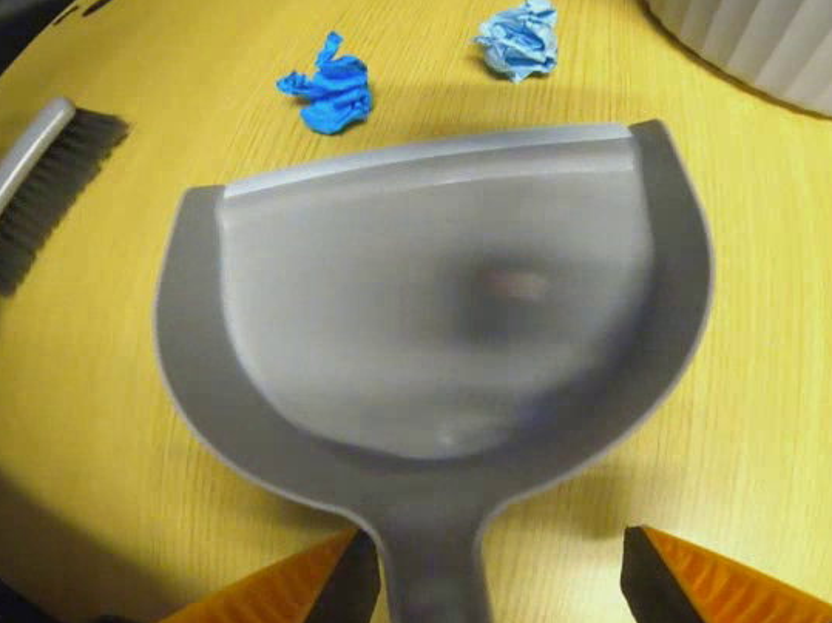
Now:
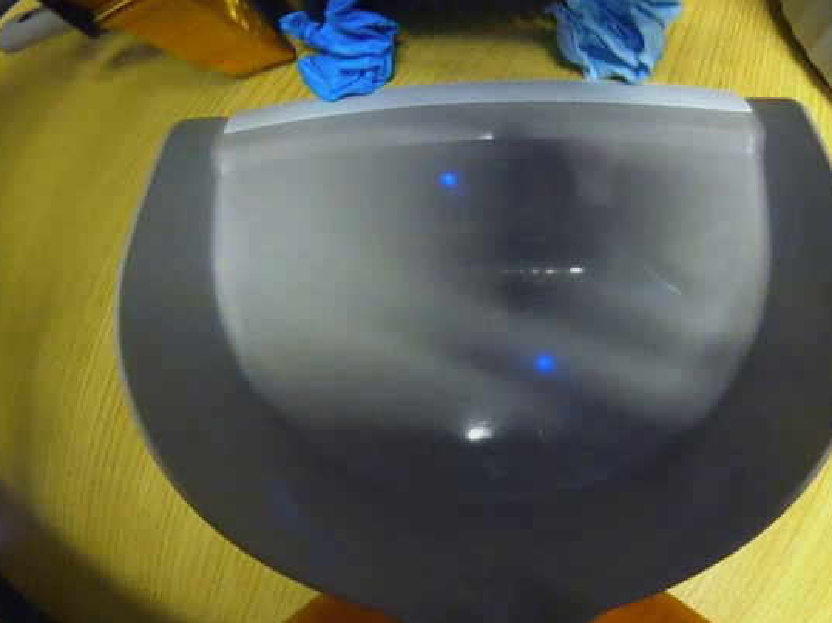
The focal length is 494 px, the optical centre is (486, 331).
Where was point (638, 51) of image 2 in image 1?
[542, 50]
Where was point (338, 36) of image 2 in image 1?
[327, 80]
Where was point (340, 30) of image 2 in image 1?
[327, 75]
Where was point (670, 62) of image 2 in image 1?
[569, 56]
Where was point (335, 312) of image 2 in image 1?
[381, 274]
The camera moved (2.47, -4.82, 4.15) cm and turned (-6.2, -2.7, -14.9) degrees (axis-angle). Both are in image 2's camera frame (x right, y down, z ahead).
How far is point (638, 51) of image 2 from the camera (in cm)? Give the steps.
In image 1: (542, 50)
Lens distortion: too large to triangulate
Estimated depth ≈ 14.2 cm
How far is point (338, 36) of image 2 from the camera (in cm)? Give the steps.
In image 1: (327, 80)
Lens distortion: too large to triangulate
Estimated depth ≈ 13.6 cm
